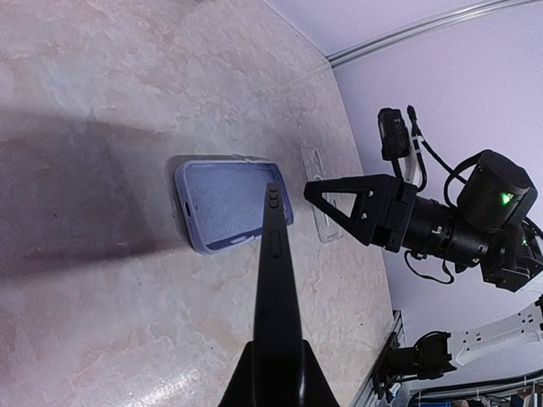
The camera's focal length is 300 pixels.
Of point <373, 337> and the lilac phone case at <231, 203>, the one in front from the camera's view is the lilac phone case at <231, 203>.
The distance separating point <293, 337> and the lilac phone case at <231, 203> is roughly 211 millimetres.
Between point <293, 337> and point <512, 79>, the one lying at greater depth is point <512, 79>.
Of point <527, 279> and point <356, 102>, the one in front from the camera's view is point <527, 279>.
Comparing point <325, 13> with point <54, 344>, the object at greater depth is point <325, 13>.
The estimated distance from point <54, 344> to point <356, 102> is 854 millimetres.
